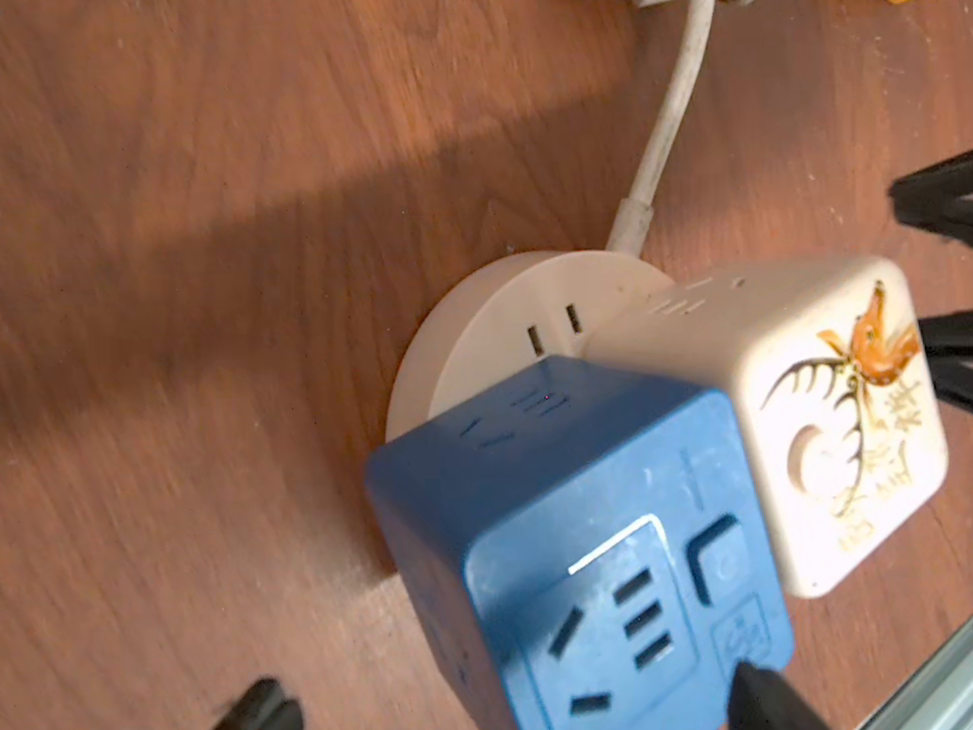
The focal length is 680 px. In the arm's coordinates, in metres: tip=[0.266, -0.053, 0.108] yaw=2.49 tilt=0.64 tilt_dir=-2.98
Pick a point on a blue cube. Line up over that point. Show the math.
Blue cube: pixel (575, 589)
Going straight down, the gripper lands at: (496, 650)
Gap right in the image ≈ 0.014 m
Gap up in the image ≈ 0.007 m
Image right, in the arm's axes = (cos(yaw), sin(yaw)) = (cos(2.49), sin(2.49)) = (-0.795, 0.606)
Image up, in the arm's axes = (-sin(yaw), cos(yaw)) = (-0.606, -0.795)
Move = gap right × image right + gap up × image up = 0.014 × (-0.795, 0.606) + 0.007 × (-0.606, -0.795) = (-0.015, 0.003) m
Goal = tip + move = (0.266, -0.053) + (-0.015, 0.003) = (0.251, -0.050) m
Distance to move = √((-0.015)² + 0.003²) = 0.015 m
Lined up already (within 0.02 m)? 0.015 < 0.02, so yes
